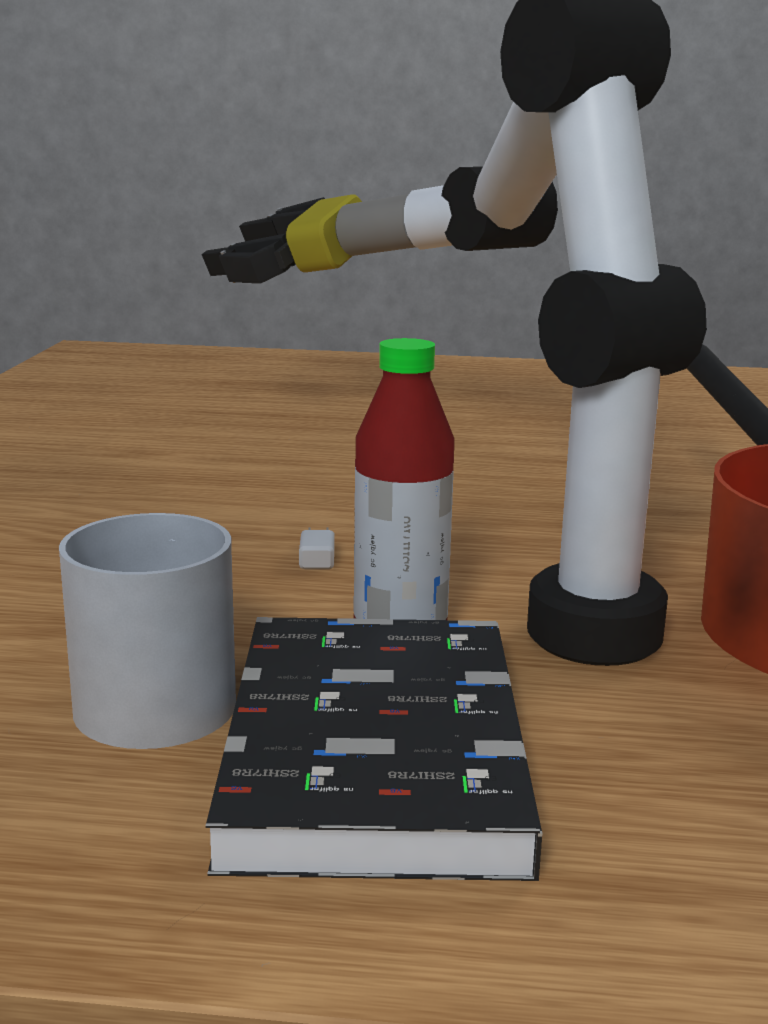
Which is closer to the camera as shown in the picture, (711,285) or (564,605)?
(564,605)

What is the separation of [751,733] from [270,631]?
25.7 centimetres

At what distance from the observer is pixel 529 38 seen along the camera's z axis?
601mm

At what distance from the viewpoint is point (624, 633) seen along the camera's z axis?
0.64m

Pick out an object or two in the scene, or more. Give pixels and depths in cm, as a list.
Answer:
- mug (149,628): 54.2 cm
- bottle (403,491): 62.7 cm

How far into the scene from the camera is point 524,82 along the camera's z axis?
1.999 ft

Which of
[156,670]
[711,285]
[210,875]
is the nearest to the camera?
[210,875]

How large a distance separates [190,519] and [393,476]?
0.362ft

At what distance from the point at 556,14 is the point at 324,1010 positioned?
1.543 feet

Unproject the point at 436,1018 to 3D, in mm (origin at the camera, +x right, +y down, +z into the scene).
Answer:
(18, 176, 402)

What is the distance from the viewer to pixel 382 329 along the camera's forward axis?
3851 millimetres

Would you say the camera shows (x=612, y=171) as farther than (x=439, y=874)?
Yes

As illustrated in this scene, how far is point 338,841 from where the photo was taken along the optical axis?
1.541 ft

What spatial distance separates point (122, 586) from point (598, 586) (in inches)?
10.57

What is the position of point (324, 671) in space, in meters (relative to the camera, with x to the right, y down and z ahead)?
(-0.030, 0.081, 0.591)

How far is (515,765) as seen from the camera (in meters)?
0.51

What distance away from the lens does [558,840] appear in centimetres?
50.0

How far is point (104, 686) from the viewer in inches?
21.85
